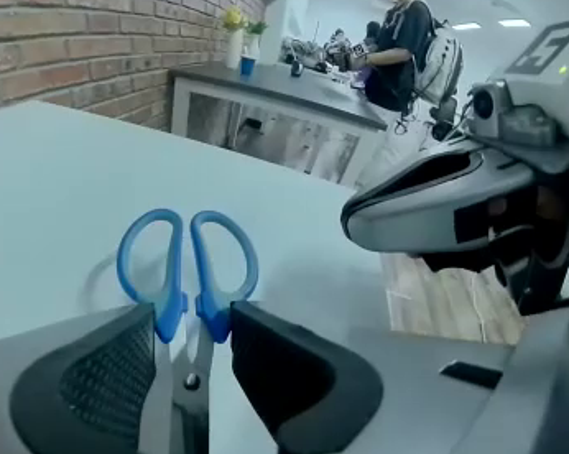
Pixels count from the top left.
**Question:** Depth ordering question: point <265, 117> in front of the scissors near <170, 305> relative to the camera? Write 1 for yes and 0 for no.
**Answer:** 0

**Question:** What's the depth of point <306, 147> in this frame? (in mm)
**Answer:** Around 2659 mm

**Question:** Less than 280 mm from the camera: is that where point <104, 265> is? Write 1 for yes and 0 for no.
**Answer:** 1

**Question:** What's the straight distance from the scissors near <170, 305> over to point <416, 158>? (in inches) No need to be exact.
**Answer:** Around 7 in

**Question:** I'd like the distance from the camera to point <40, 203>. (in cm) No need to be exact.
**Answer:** Around 14 cm

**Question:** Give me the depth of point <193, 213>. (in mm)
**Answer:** Around 201 mm

